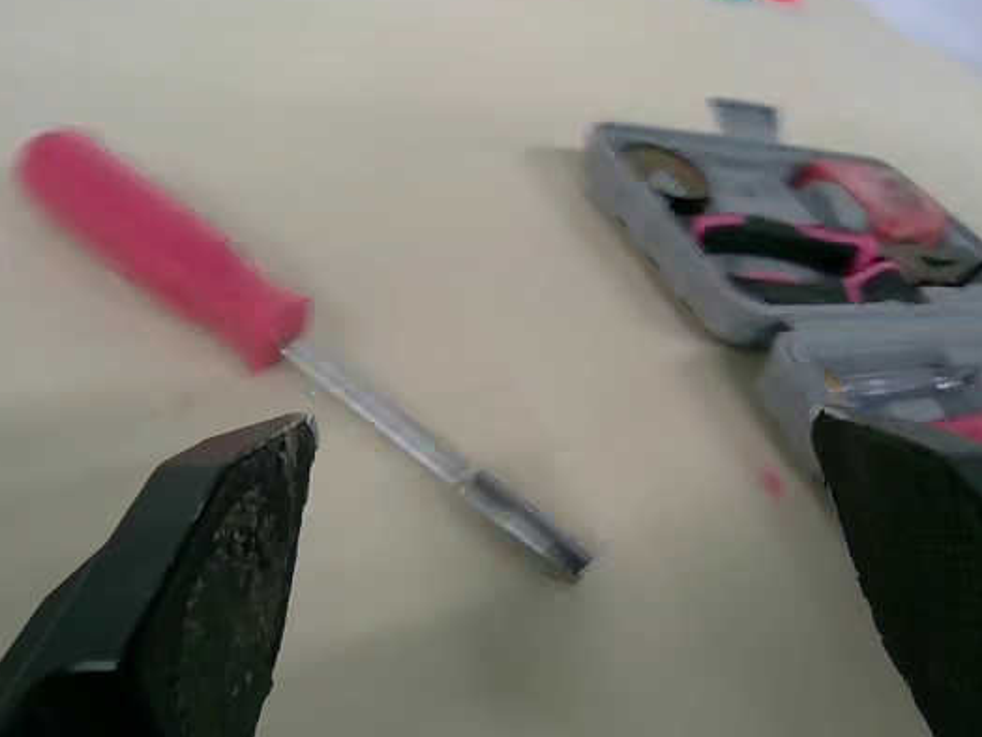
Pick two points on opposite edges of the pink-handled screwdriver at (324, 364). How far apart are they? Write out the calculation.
True span: about 16.6 cm
Edges: (24, 147), (590, 557)
Span in pixels = sqrt((590 - 24)^2 + (557 - 147)^2) = 699 px
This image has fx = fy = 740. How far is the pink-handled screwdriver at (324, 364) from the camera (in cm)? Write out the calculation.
Depth = focal length * true span / span in pixels = 740 * 16.6 / 699 = 17.6 cm
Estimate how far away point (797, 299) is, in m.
0.245
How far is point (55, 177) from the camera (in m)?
0.176
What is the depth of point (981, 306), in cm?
28.1
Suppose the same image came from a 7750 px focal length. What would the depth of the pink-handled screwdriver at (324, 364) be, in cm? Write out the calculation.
Depth = focal length * true span / span in pixels = 7750 * 16.6 / 699 = 184.0 cm
